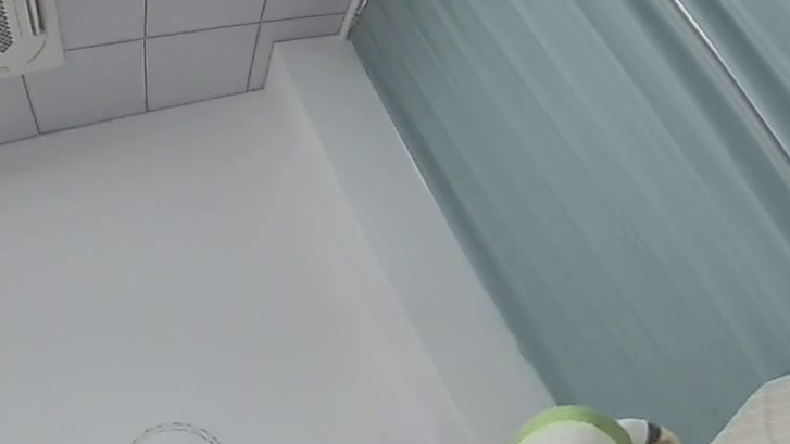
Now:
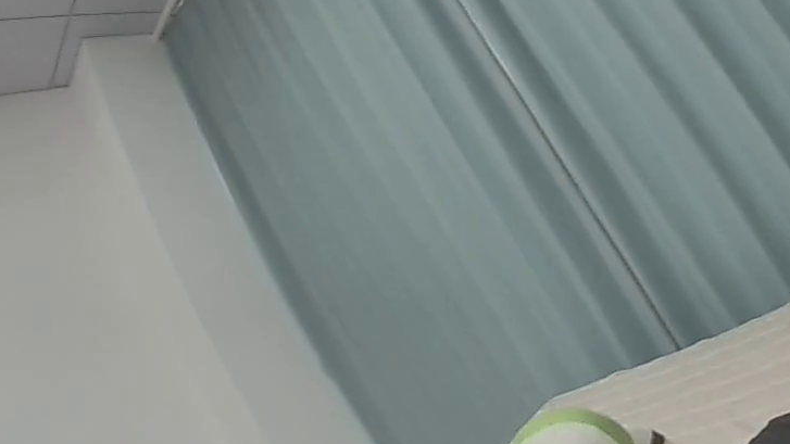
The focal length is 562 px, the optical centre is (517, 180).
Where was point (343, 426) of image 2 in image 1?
[539, 408]
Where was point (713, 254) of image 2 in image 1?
out of view
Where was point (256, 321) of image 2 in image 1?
[455, 306]
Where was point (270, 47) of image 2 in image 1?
[457, 37]
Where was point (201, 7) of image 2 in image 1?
[385, 5]
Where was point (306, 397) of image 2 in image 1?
[504, 380]
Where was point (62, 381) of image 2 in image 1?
[267, 364]
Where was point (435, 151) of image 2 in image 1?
[635, 129]
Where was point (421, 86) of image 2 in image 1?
[617, 64]
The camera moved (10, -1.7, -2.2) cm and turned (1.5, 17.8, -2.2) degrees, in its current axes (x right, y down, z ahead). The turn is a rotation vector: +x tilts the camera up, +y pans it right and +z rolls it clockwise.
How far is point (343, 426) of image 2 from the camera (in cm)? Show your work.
Same point in image 1: (539, 408)
Lens distortion: too large to triangulate
Depth by eye ≈ 250.1 cm
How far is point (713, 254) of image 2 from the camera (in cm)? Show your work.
Same point in image 1: out of view, so can't triangulate
Depth by eye ≈ 155.6 cm
